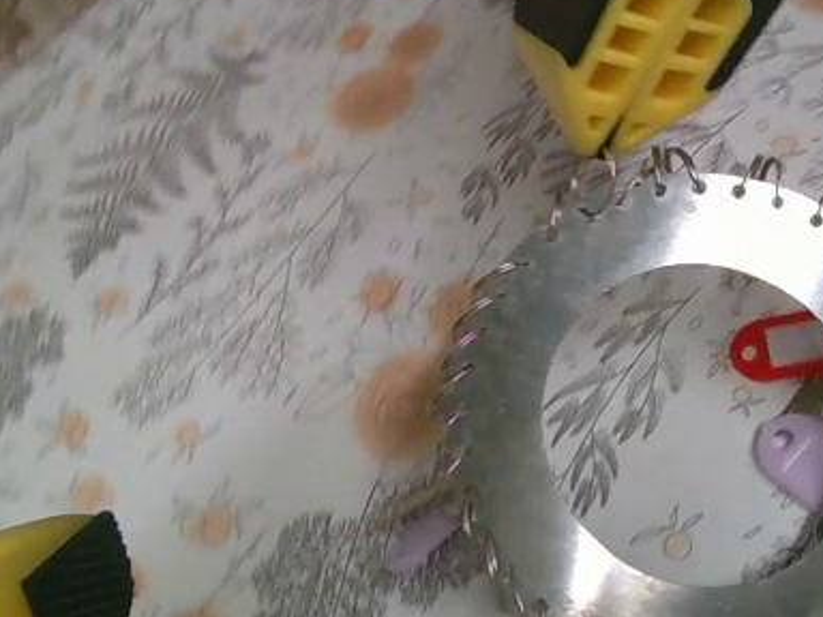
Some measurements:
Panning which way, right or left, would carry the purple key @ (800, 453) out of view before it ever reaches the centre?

left

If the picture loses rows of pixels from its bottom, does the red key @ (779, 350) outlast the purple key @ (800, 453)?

yes

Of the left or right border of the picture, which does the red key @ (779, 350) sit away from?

left

